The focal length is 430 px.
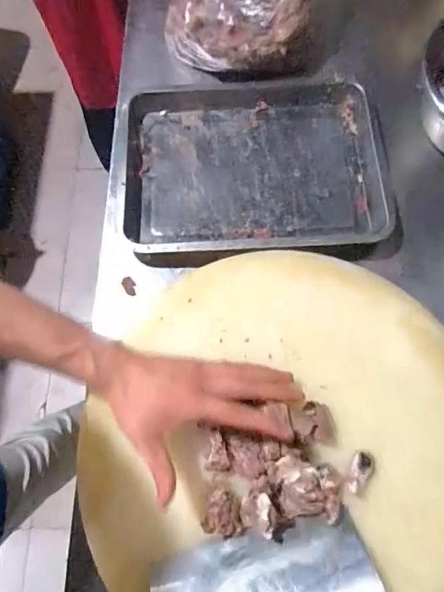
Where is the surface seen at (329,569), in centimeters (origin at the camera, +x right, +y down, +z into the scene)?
(10.4, 26.5, 41.6)

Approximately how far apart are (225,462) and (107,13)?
3.489 feet

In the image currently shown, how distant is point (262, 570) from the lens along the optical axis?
425 millimetres

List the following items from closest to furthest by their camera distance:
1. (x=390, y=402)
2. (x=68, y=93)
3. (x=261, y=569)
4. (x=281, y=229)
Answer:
(x=261, y=569), (x=390, y=402), (x=281, y=229), (x=68, y=93)

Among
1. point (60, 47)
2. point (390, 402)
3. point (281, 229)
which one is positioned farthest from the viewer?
point (60, 47)

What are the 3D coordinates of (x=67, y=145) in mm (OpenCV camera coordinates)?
(-605, -592, 1684)

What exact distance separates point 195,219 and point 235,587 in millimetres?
462

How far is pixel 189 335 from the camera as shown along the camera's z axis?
0.521 meters

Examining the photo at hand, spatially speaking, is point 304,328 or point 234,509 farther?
point 304,328

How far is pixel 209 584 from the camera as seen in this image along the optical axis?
1.395 feet

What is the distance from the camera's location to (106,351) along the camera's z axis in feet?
1.447

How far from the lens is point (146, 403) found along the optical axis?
0.434m

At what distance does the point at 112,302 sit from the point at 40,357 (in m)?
0.202

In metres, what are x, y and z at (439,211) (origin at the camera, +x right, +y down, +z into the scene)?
(0.334, -0.130, 0.659)

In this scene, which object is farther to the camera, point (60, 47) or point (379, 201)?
point (60, 47)

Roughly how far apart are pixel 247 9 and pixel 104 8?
21.58 inches

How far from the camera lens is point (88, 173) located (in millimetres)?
1639

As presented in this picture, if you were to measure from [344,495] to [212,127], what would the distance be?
1.851ft

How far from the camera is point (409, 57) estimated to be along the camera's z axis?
2.379 ft

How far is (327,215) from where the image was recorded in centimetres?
64.0

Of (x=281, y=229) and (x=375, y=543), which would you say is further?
(x=281, y=229)

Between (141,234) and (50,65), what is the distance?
1.560m

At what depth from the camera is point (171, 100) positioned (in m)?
0.690
